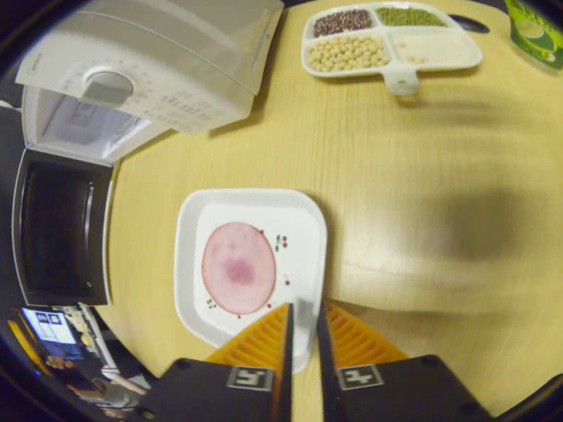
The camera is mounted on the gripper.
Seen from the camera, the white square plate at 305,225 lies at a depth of 15.2 cm.
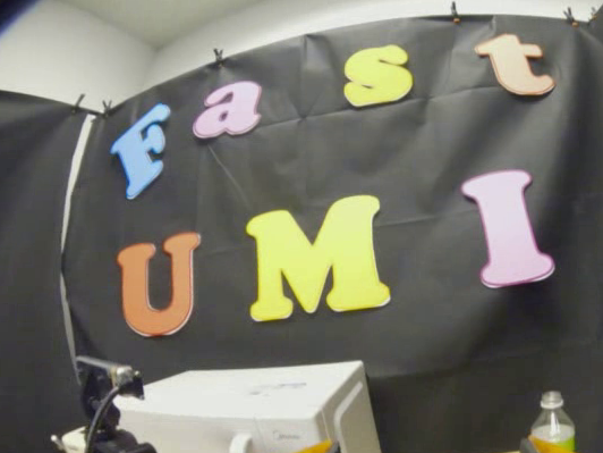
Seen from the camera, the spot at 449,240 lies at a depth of 72.4 cm.
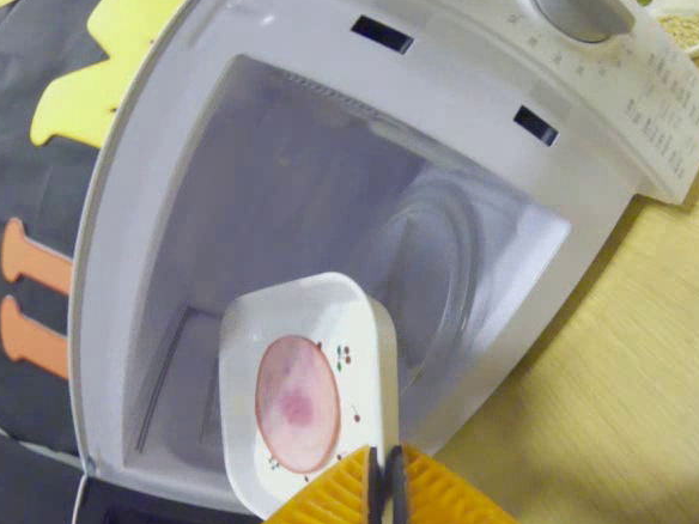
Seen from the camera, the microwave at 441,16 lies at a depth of 10.3 cm.
